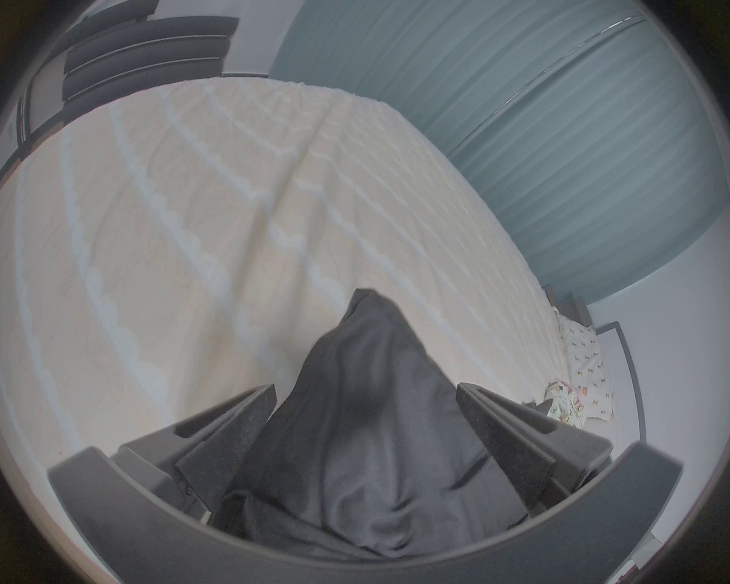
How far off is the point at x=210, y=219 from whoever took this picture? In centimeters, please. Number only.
13.4
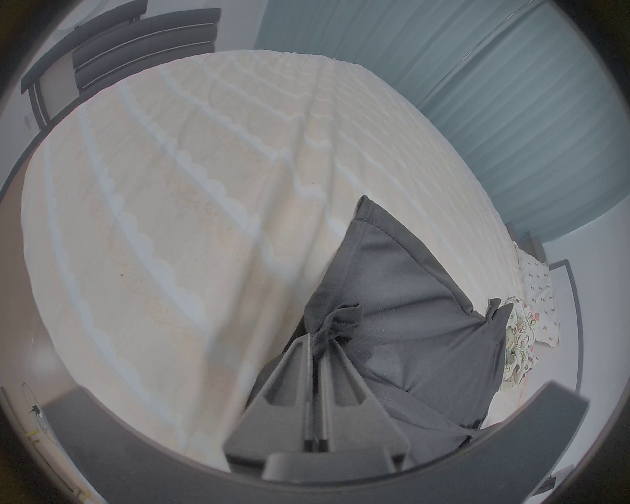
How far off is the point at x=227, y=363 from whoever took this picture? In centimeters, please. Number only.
9.8
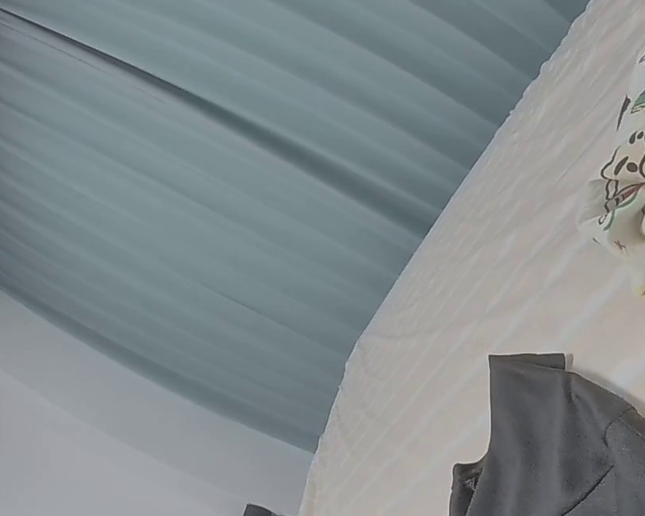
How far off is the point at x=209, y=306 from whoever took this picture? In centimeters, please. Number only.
208.9
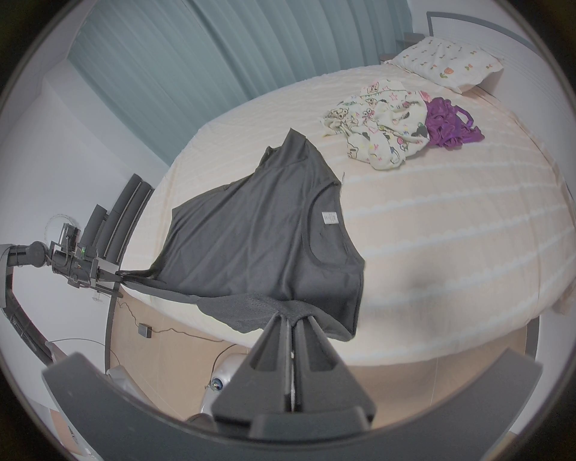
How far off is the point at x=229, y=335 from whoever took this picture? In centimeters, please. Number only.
25.6
